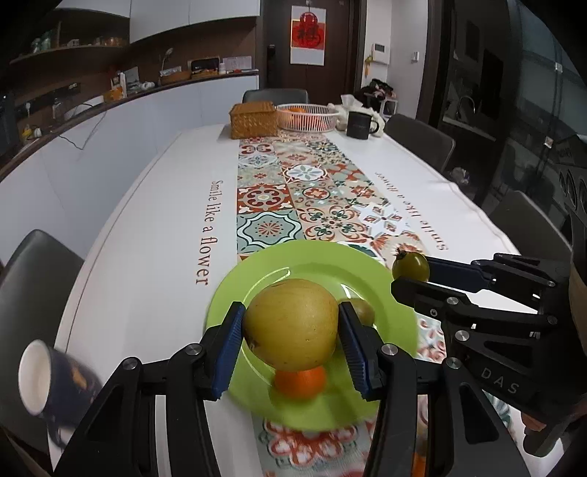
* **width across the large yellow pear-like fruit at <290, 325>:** 4.6 centimeters
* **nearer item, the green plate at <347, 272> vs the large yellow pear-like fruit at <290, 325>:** The large yellow pear-like fruit
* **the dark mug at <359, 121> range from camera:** 67.6 centimeters
